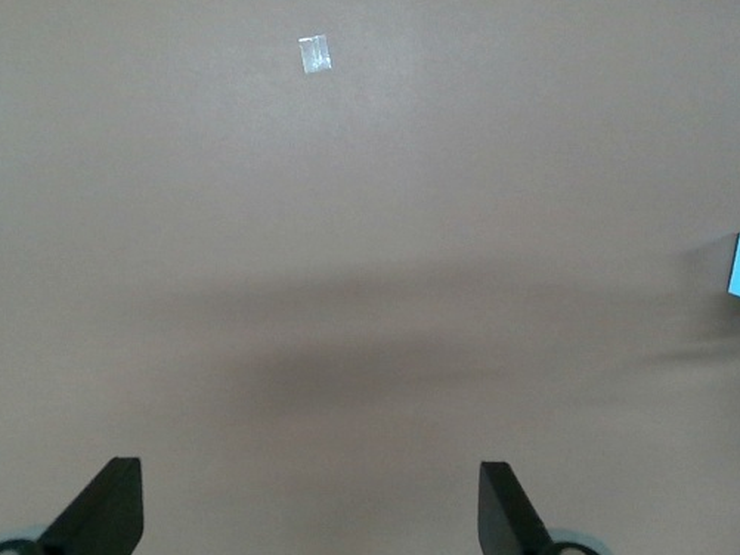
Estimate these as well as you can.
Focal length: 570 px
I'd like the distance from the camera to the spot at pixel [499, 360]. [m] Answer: 0.564 meters
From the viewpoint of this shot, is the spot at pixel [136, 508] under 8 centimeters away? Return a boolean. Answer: false
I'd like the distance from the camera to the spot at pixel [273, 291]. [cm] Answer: 53.9 centimeters
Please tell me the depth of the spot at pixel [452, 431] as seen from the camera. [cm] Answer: 57.8 centimeters
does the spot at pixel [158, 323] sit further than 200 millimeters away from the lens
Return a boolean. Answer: true
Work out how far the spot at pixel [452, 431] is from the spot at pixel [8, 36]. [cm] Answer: 55.0 centimeters
